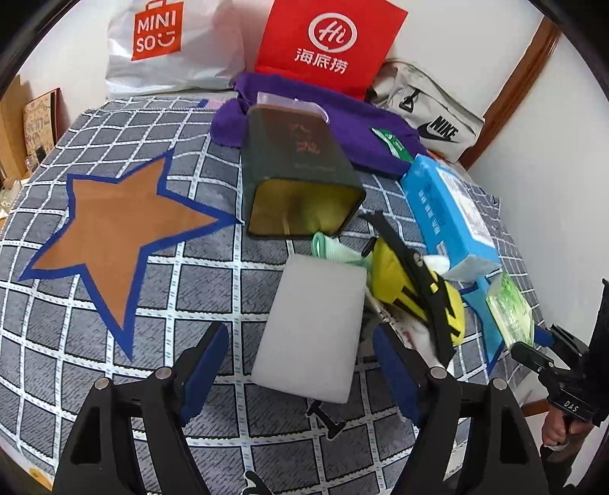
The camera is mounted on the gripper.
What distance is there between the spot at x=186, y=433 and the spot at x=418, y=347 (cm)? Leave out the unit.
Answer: 15.4
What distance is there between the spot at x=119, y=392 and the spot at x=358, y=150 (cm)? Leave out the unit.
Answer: 29.9
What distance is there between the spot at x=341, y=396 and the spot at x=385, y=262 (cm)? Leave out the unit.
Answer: 8.6
